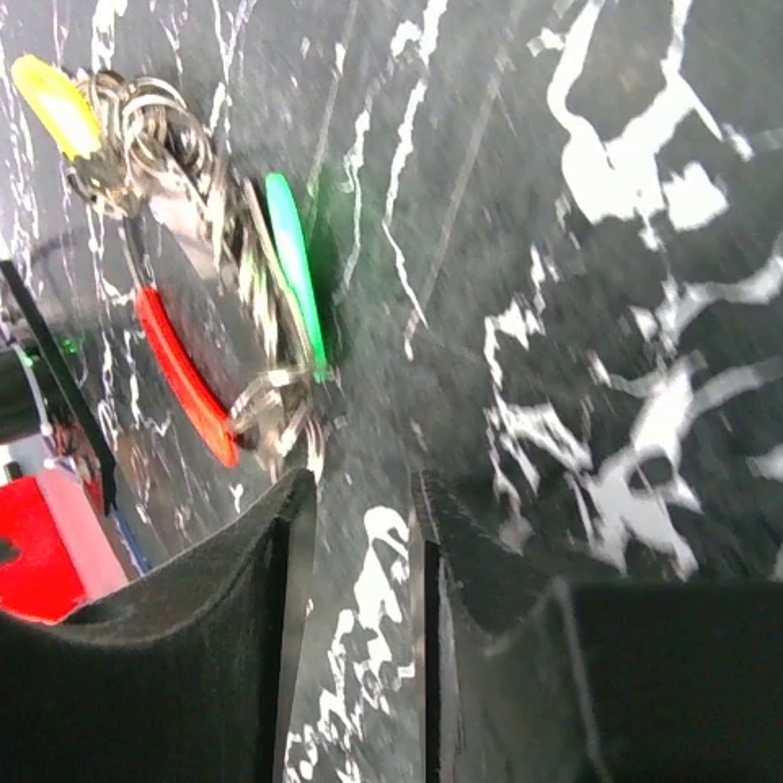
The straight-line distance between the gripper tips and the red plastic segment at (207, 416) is eleven centimetres.
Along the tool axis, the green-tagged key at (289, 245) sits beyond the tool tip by five centimetres.
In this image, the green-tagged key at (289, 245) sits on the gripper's left.
